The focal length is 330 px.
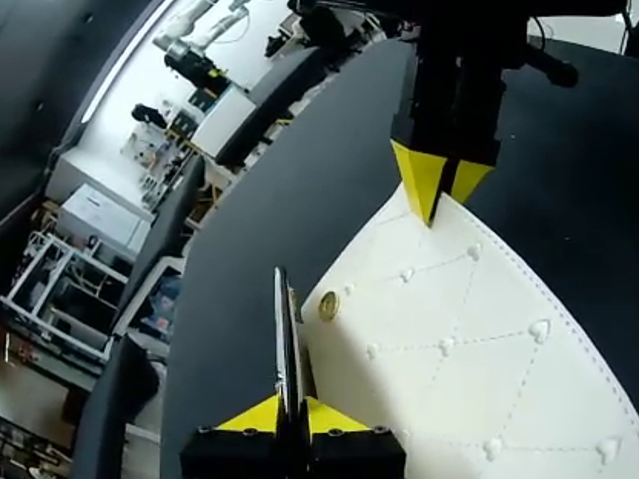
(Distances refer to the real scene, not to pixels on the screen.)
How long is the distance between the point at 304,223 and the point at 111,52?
19.946 ft

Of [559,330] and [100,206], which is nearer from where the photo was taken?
[559,330]

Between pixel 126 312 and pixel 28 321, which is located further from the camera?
pixel 28 321

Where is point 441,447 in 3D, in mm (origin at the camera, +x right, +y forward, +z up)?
(47, 96, -74)

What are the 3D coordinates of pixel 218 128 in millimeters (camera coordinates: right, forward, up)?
(-475, 1476, 557)

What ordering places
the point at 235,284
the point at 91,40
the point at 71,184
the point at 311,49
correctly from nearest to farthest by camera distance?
1. the point at 235,284
2. the point at 311,49
3. the point at 91,40
4. the point at 71,184

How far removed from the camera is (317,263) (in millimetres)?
322

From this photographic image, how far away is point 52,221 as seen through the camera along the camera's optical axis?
3.58m

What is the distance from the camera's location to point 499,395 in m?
0.09

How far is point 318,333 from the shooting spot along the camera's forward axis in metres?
0.19

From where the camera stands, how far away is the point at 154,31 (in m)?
4.20

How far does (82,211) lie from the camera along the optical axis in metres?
3.82

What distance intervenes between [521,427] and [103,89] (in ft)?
21.42

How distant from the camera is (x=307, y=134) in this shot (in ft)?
1.92

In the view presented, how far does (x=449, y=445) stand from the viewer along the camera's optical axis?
3.70 inches

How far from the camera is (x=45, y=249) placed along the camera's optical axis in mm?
2983

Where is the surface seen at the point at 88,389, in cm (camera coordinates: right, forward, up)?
(-202.1, 208.9, -125.1)

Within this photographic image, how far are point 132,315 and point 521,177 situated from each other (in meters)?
1.73

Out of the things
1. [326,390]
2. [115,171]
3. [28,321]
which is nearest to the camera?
[326,390]

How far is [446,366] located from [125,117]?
243.86 inches

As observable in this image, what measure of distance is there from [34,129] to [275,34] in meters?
4.29

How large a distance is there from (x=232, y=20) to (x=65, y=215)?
3.52 meters

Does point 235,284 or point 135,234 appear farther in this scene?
point 135,234
